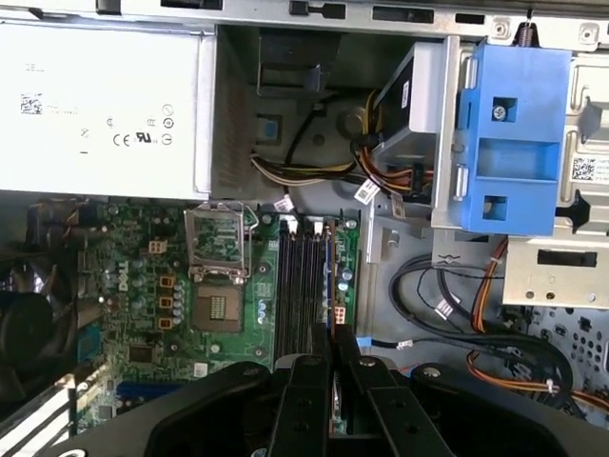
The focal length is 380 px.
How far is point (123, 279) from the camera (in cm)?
32.6
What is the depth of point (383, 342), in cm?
33.4
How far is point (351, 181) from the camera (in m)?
0.316
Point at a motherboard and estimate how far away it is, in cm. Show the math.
Pixel: (204, 288)
Edge pixels: (100, 317), (354, 317)
Span in pixels = 354 − 100 = 254 px
Physical span ≈ 22.4 cm
Depth = focal length × physical span / span in pixels = 380 × 22.4 / 254 = 33.5 cm
